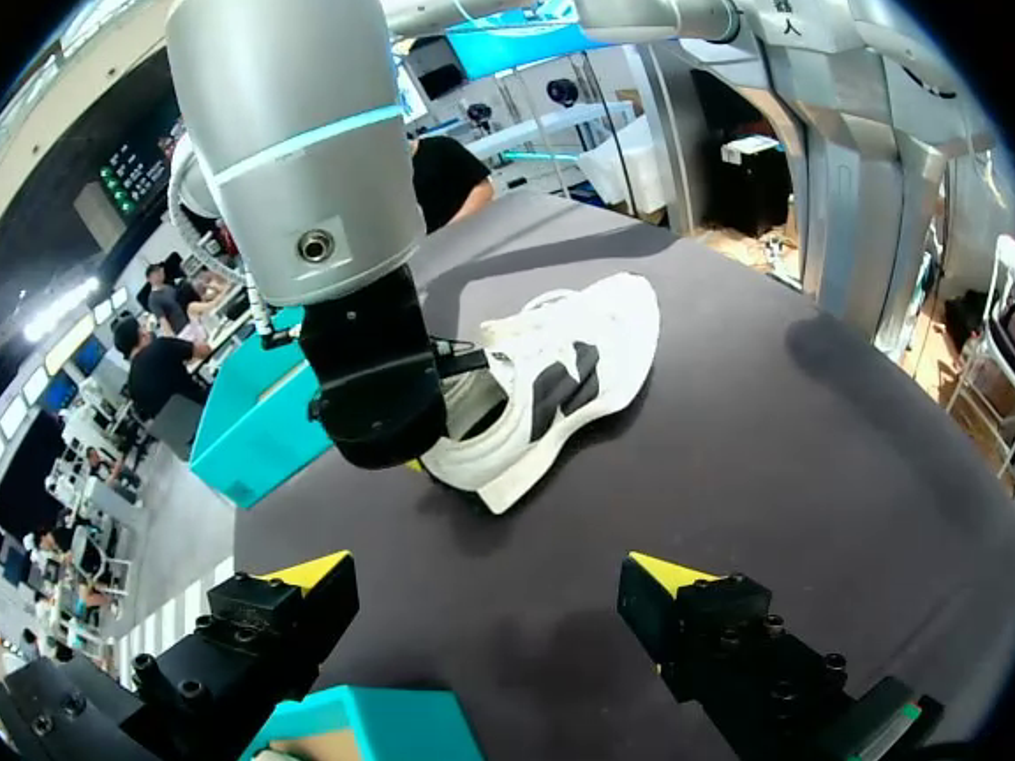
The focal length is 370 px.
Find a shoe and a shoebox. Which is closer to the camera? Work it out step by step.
Shoe: at (571, 356), depth: about 31.2 cm
Shoebox: at (258, 439), depth: about 49.2 cm
Comparison: 31.2 < 49.2
Closer: shoe
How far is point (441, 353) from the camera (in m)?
0.258
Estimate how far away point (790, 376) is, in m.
0.328
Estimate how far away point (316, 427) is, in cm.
52.7
